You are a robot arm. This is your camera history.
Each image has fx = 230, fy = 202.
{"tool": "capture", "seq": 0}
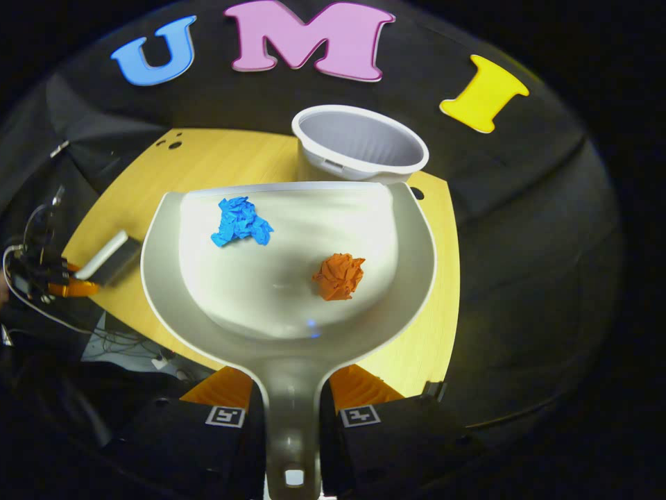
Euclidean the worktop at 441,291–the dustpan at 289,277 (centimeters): 32
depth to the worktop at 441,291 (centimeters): 37
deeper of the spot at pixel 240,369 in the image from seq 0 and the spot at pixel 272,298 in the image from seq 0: spot at pixel 272,298 in the image from seq 0
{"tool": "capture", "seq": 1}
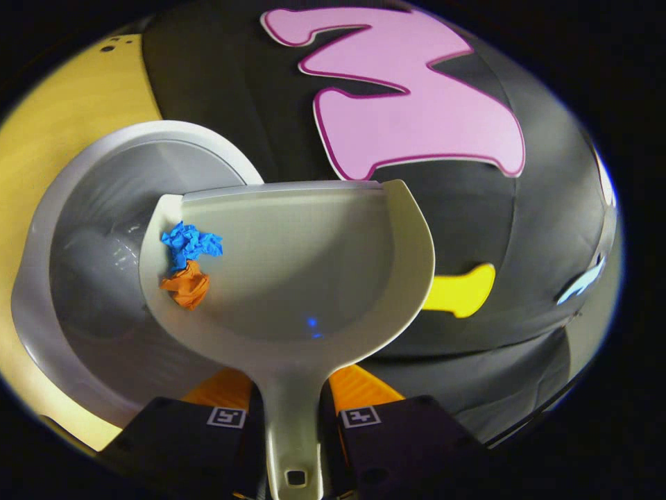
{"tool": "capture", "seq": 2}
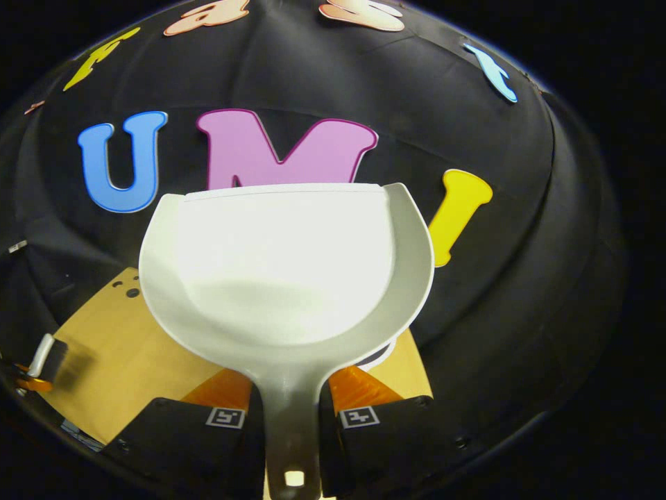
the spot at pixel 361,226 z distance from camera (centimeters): 17
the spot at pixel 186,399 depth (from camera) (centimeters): 6
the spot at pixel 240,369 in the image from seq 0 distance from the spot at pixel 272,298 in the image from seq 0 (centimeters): 6
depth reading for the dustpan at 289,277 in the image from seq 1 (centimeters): 16
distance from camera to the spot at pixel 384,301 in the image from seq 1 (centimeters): 15
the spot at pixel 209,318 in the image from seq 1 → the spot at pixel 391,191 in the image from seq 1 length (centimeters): 18
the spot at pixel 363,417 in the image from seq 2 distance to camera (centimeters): 6
